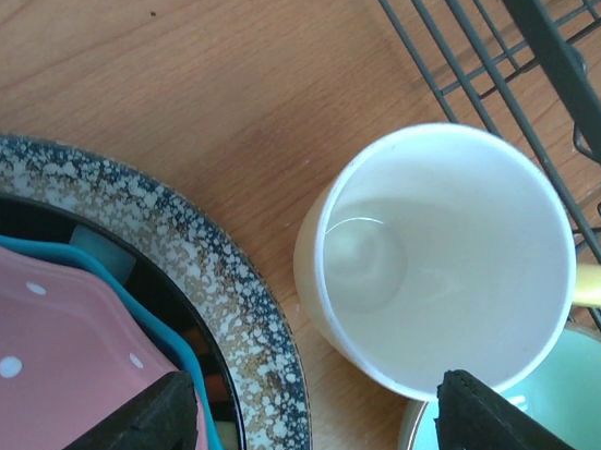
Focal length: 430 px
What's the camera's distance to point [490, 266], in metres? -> 0.160 metres.
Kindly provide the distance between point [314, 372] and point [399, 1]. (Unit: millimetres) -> About 208 millimetres.
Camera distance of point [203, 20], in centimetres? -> Somewhere near 22.3 centimetres.
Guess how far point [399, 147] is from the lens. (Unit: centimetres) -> Roughly 13.2 centimetres from the viewpoint.
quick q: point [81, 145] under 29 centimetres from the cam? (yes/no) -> yes
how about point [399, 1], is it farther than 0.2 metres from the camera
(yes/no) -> yes
